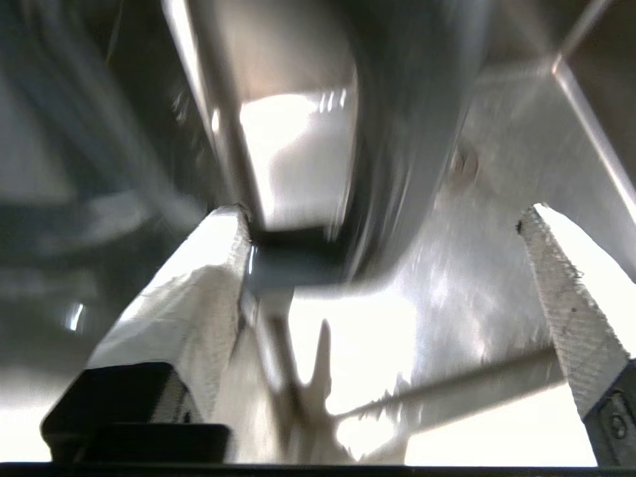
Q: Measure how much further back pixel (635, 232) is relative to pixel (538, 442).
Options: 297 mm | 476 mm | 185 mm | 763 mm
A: 297 mm
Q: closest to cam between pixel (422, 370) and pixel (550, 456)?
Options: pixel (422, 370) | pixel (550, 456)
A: pixel (550, 456)
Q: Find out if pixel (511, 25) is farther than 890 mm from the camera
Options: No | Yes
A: No
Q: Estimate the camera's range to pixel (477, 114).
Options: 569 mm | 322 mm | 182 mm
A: 569 mm
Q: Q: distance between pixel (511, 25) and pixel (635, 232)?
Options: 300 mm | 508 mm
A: 300 mm
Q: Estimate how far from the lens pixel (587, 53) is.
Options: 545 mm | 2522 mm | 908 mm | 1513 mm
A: 545 mm
